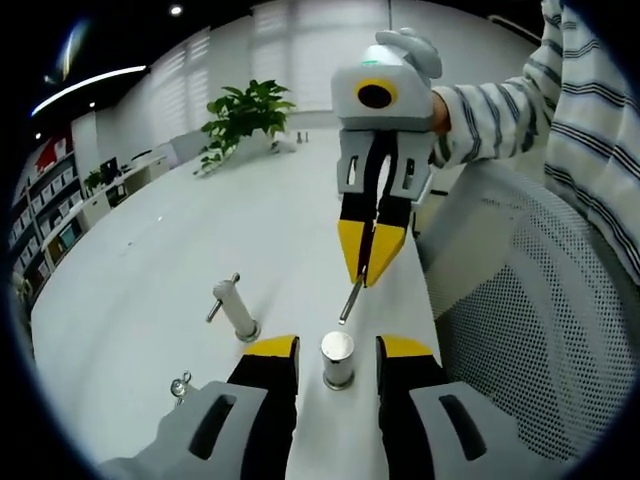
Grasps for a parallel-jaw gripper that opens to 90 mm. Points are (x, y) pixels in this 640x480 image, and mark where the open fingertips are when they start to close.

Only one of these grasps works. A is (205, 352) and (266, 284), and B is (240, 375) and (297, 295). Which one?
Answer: A

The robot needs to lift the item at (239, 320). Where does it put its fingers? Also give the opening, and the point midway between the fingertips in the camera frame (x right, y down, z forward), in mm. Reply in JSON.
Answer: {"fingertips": [[214, 300], [258, 325]], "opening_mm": 57, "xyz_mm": [-87, 59, 164]}

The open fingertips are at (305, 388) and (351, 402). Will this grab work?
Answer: No

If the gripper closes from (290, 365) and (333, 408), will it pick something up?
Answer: No

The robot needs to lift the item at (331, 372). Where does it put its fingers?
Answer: [[307, 363], [366, 363]]

